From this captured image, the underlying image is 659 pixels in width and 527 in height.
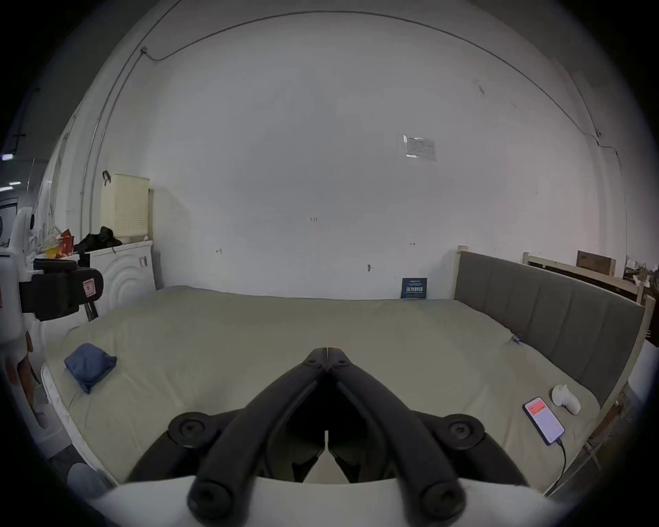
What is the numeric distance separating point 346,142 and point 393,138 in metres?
0.303

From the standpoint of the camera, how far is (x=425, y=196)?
3.553 ft

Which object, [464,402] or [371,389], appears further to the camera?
[464,402]

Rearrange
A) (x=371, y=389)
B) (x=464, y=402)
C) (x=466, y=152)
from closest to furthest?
(x=371, y=389)
(x=464, y=402)
(x=466, y=152)

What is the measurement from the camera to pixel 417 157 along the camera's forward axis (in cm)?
104.0

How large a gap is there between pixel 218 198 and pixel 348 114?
0.996m

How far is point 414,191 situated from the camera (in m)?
1.080

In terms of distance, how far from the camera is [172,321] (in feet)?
2.214

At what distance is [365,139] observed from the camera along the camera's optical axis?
1029 millimetres

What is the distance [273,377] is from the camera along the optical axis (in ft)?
1.521

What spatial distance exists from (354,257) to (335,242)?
5.61 inches

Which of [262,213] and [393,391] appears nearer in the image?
[393,391]

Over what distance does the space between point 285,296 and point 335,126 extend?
44.04 inches

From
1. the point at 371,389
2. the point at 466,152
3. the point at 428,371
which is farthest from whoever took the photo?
the point at 466,152

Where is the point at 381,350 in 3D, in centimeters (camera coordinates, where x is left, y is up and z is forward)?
(-17.7, -29.3, 60.7)

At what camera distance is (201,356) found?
1.640ft

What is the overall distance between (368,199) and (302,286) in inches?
25.80

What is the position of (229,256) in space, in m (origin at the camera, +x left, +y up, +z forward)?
(0.655, 0.049, 1.166)

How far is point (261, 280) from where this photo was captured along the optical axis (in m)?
1.185

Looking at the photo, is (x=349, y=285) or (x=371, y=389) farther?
(x=349, y=285)

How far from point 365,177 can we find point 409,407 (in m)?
1.112

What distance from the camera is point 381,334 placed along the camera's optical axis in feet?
2.339

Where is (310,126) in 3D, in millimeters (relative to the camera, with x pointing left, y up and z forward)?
(122, 858, 1017)
